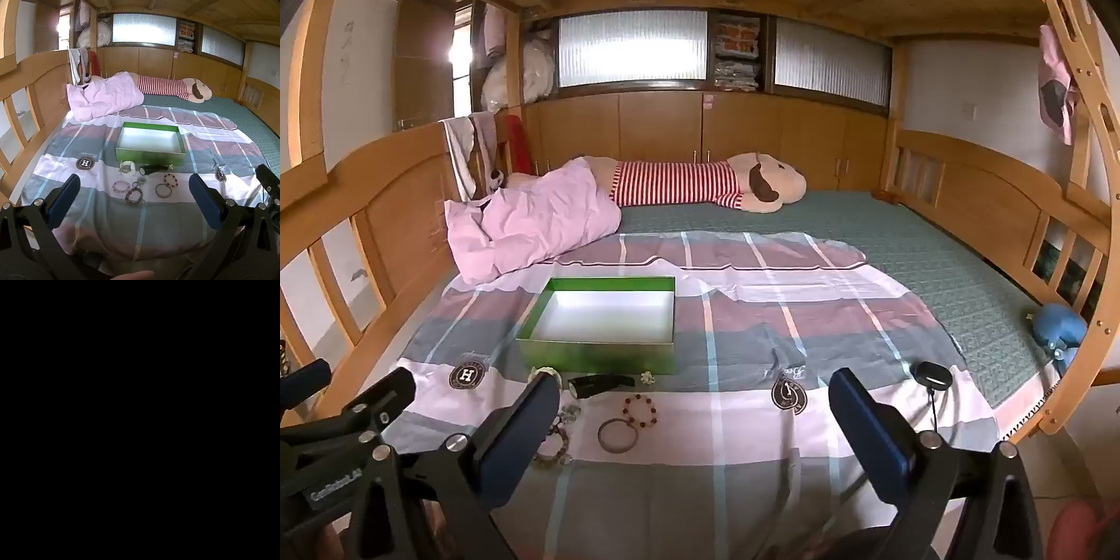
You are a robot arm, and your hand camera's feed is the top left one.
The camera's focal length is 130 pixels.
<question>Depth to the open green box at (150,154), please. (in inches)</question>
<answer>It's roughly 19.8 in from the lens.</answer>
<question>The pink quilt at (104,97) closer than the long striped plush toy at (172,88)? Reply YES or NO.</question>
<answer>YES.</answer>
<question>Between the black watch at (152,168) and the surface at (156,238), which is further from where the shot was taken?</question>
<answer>That's the black watch at (152,168).</answer>
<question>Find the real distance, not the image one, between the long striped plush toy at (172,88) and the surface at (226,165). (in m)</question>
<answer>It's about 0.924 m.</answer>
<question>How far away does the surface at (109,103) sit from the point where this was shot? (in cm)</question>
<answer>That's 82.0 cm.</answer>
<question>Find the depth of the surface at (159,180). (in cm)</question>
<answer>Looks like 47.2 cm.</answer>
